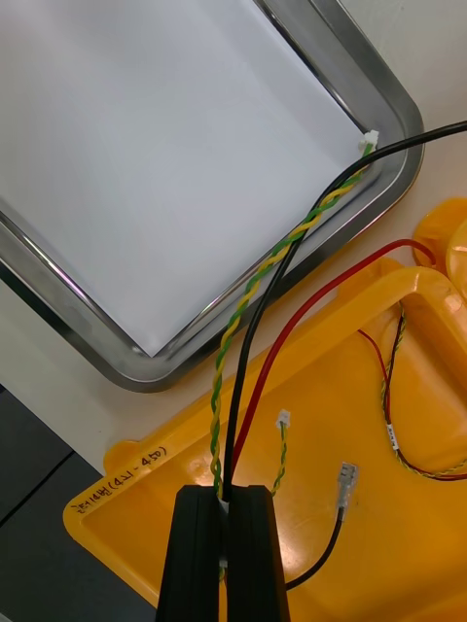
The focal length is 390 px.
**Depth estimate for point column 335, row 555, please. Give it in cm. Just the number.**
34.9

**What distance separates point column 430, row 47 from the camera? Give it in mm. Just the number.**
224

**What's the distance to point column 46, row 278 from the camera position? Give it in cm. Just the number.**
27.2

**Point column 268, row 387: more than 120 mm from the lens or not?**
yep

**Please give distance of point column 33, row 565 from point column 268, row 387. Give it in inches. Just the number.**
31.0

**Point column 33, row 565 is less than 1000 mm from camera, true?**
yep

